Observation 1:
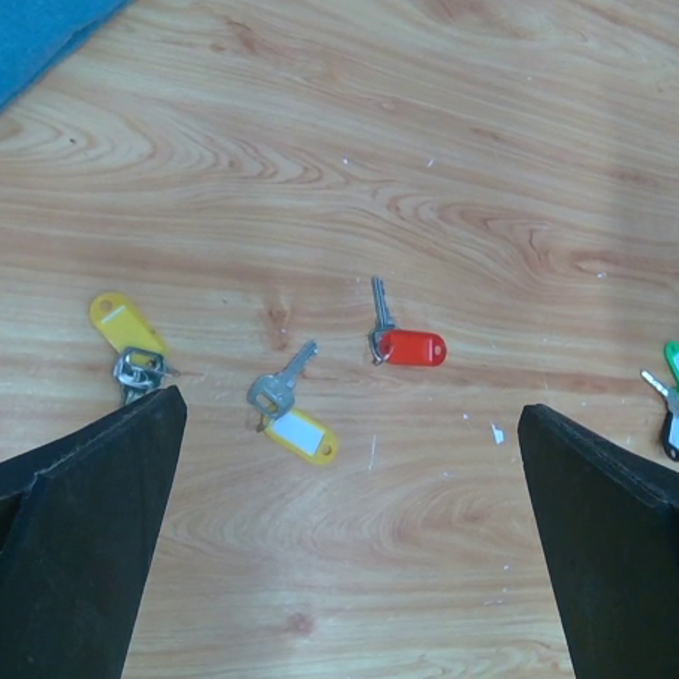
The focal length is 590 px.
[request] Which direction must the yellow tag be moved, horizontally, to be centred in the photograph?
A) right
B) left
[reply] A
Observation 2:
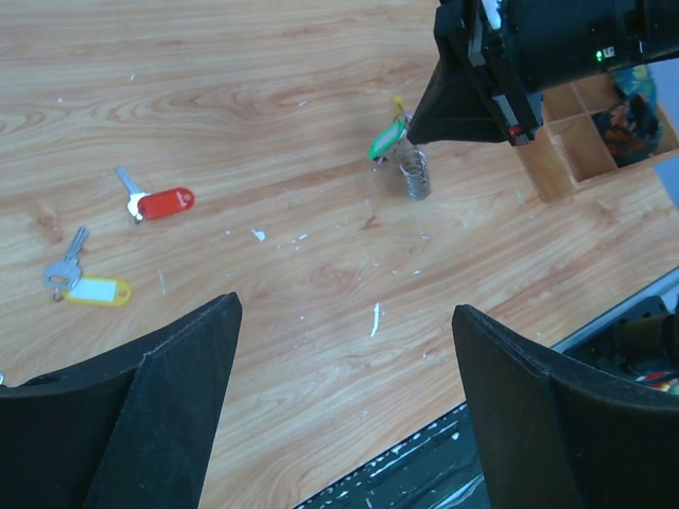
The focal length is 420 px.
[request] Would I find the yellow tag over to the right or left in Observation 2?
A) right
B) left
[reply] B
